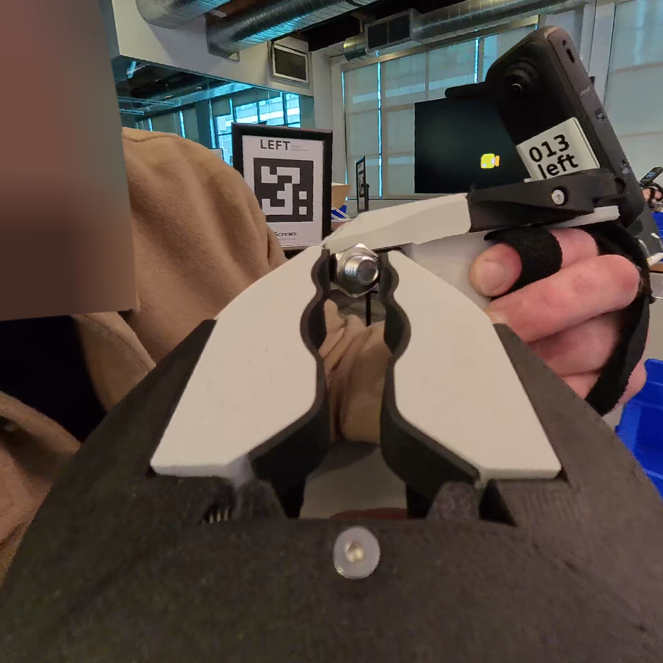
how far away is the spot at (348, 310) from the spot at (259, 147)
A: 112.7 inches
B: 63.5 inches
B
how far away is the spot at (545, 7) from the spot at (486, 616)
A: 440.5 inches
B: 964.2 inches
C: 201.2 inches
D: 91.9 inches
C
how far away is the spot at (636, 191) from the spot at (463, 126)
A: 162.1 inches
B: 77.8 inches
A
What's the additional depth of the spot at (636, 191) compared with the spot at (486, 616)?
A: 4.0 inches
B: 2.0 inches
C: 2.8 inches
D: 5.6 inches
D
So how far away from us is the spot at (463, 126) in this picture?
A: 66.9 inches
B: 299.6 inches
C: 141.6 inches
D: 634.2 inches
C
